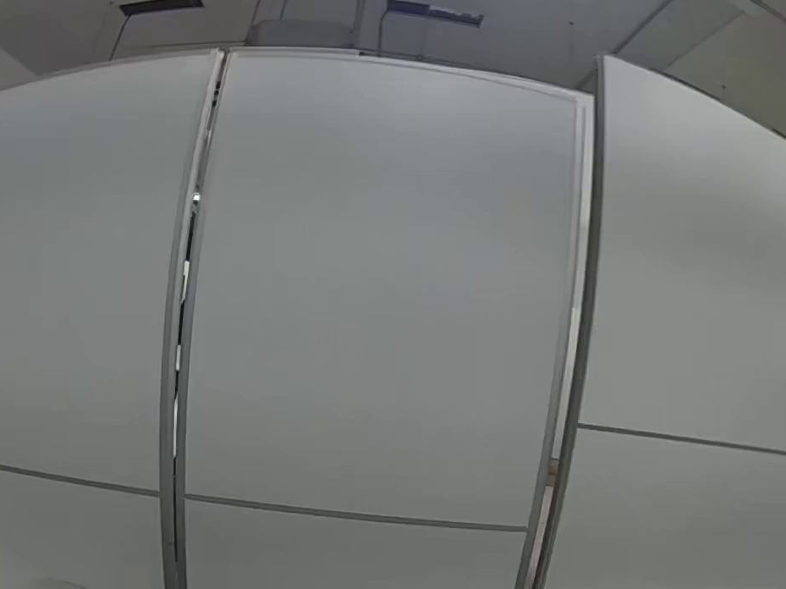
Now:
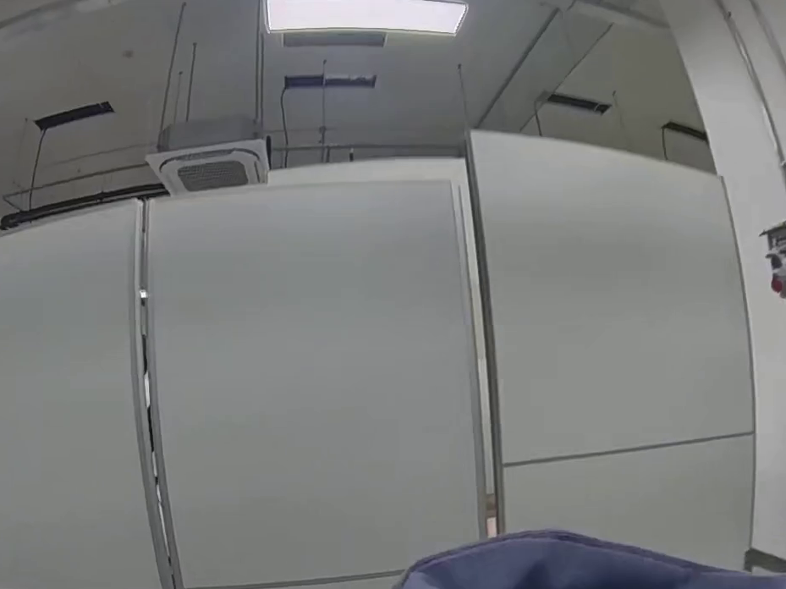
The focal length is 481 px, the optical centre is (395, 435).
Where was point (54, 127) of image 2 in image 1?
[139, 14]
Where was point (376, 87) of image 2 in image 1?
[481, 27]
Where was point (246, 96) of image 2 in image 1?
[346, 7]
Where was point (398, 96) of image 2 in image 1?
[503, 42]
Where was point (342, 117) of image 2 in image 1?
[440, 52]
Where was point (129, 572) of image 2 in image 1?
[127, 465]
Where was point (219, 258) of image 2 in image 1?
[299, 128]
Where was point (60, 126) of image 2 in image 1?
[145, 14]
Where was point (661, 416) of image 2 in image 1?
[747, 415]
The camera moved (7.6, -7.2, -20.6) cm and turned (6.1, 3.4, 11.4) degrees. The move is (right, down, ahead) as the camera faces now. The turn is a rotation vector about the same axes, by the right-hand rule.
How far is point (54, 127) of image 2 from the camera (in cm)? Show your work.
Match in image 1: (139, 14)
Lens distortion: too large to triangulate
Depth by eye ≈ 484.1 cm
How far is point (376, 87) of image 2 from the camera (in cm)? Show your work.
Match in image 1: (481, 27)
Lens distortion: too large to triangulate
Depth by eye ≈ 561.3 cm
